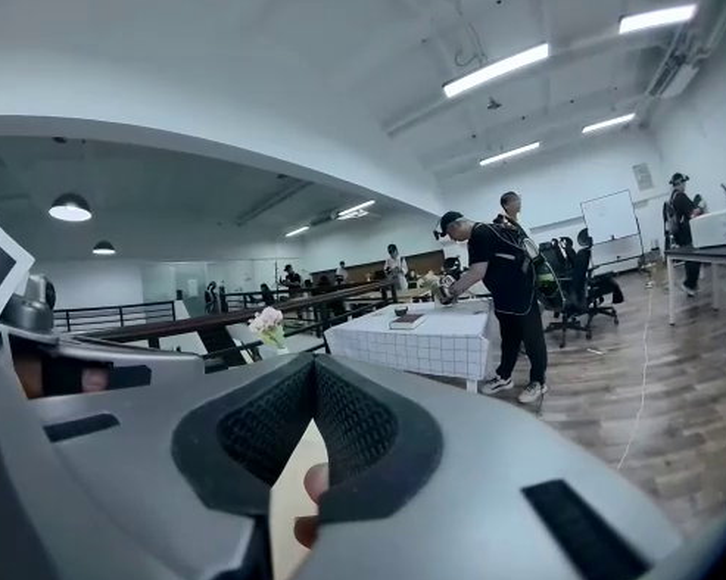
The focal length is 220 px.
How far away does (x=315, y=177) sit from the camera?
1959 millimetres

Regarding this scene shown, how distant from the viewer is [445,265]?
9.100ft

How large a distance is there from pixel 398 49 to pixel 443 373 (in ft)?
10.198

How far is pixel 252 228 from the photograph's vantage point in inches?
219.95

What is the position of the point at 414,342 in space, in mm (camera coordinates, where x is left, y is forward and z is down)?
(-294, 1295, 298)

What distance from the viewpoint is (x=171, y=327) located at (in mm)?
927

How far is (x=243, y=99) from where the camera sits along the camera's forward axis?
1.168 meters

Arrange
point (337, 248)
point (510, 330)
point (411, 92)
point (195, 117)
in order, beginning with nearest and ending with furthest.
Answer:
point (195, 117)
point (510, 330)
point (411, 92)
point (337, 248)

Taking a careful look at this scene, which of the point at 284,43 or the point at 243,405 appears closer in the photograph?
the point at 243,405

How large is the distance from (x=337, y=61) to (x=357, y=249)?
188.53 inches

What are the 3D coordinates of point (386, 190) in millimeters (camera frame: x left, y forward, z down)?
(-362, 2910, -1356)

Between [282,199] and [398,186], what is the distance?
9.854ft

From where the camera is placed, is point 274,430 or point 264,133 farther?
point 264,133

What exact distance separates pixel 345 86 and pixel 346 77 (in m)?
0.139

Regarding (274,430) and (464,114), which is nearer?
(274,430)

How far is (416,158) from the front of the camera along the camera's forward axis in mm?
4069

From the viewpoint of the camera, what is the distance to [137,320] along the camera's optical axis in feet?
12.761

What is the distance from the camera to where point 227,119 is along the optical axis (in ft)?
3.555

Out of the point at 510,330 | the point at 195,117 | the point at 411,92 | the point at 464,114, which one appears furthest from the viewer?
the point at 464,114

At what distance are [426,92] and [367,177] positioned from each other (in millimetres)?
1634

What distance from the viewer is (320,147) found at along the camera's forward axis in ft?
6.179

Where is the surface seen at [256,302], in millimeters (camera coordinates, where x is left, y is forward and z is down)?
(2747, 5450, 398)

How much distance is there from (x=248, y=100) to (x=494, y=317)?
8.566ft
